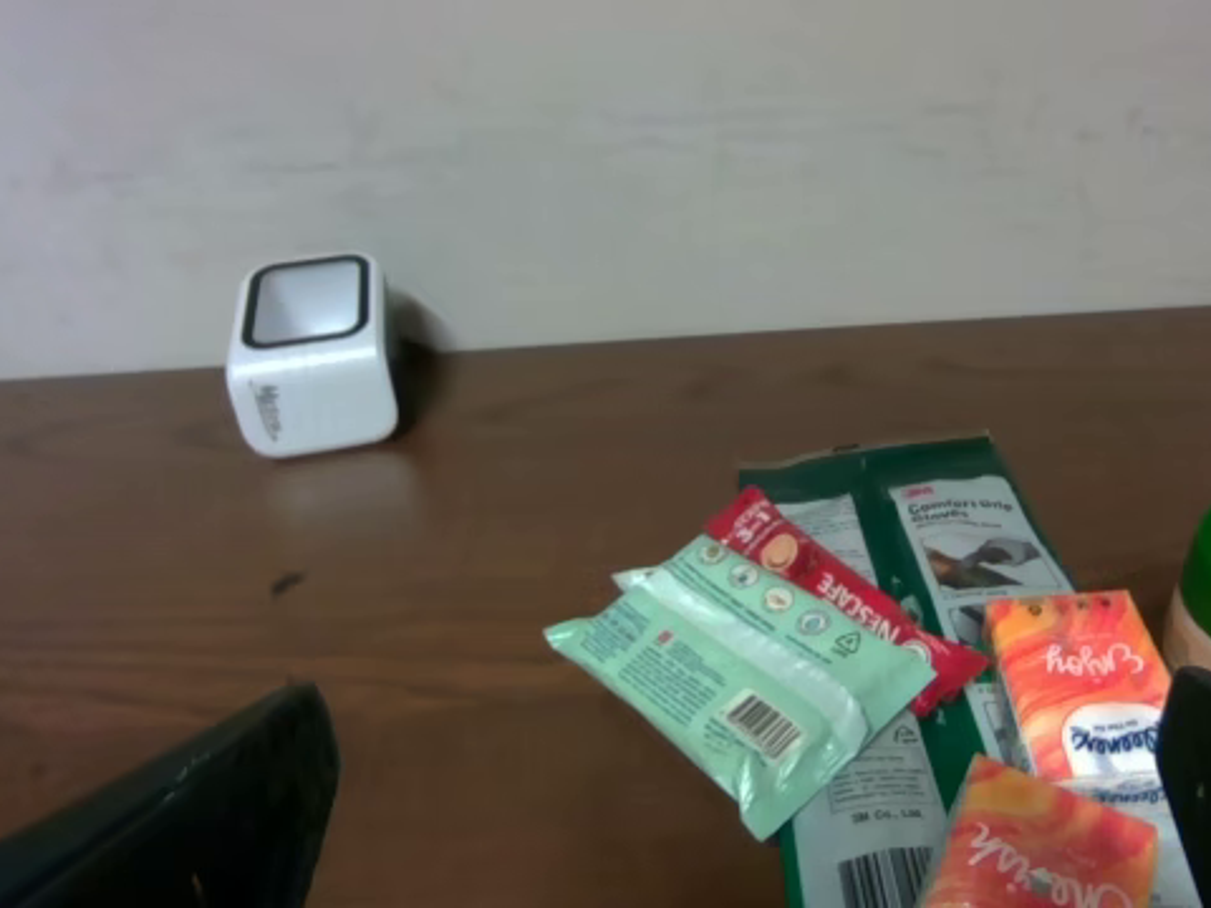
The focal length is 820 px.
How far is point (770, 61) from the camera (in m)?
0.529
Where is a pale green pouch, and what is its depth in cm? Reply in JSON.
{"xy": [765, 674], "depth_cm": 29.1}
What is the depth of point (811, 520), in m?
0.395
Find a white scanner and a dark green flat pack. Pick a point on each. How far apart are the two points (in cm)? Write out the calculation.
White scanner: at (314, 356), depth: about 47.1 cm
Dark green flat pack: at (929, 535), depth: about 37.2 cm
Difference across the image: about 34.4 cm
Depth difference = 47.1 - 37.2 = 9.9 cm
Distance = sqrt(difference across the image^2 + depth difference^2) = sqrt(34.4^2 + 9.9^2) = 35.8 cm
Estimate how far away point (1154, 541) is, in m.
0.386
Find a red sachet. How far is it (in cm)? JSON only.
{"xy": [846, 601], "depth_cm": 33.1}
